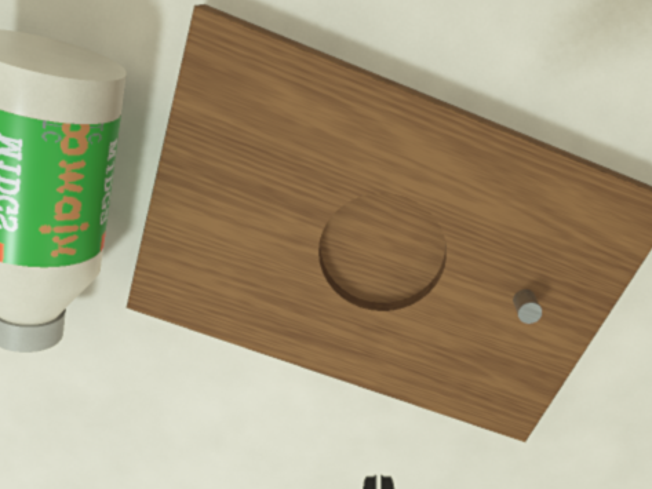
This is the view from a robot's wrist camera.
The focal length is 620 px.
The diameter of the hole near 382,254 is 5.4cm.
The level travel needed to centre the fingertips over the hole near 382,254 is 0.3cm.
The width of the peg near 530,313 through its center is 1.0cm.
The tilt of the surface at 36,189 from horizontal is 26 deg.
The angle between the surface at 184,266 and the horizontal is 0 deg.
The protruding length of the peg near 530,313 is 1.3cm.
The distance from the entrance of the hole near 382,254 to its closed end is 0.8cm.
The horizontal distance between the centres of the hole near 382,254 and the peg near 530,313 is 6.5cm.
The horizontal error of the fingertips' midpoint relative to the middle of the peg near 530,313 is 6.5cm.
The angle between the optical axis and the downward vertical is 23 deg.
